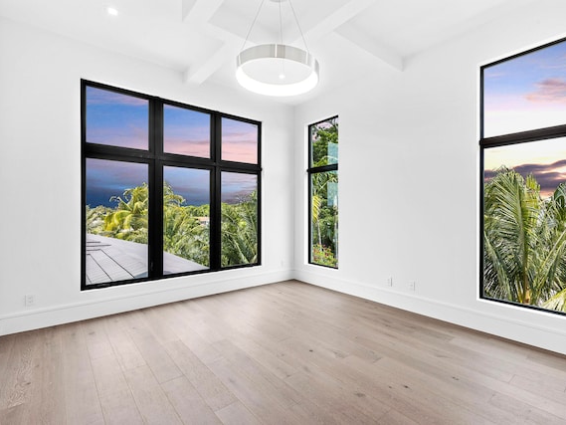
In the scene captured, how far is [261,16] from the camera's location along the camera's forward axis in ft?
10.5

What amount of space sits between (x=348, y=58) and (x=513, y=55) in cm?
178

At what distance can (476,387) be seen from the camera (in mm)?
2154

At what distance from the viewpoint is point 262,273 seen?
5270mm

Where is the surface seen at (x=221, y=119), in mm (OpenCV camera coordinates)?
(-975, -1477, 4898)

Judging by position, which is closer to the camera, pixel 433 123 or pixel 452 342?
pixel 452 342

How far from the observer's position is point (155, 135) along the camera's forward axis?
13.9ft

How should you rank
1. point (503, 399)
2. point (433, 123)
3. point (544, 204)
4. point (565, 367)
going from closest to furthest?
point (503, 399) < point (565, 367) < point (544, 204) < point (433, 123)

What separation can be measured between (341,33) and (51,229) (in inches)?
150

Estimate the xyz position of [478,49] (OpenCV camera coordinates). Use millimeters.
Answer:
(2120, -1761, 3211)

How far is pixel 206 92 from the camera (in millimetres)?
4634

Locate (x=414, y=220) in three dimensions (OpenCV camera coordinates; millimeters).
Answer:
(1671, 101, 3802)

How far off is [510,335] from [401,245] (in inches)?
57.4

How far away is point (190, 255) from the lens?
4591 millimetres

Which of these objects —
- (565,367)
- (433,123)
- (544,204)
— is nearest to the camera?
(565,367)

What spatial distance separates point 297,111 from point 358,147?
166cm

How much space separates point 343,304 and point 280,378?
80.0 inches

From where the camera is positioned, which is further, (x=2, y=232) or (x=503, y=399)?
(x=2, y=232)

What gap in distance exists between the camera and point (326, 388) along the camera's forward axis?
7.16 ft

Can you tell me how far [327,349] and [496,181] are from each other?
252cm

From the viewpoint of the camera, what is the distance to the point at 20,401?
210 cm

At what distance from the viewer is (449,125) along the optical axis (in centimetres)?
346
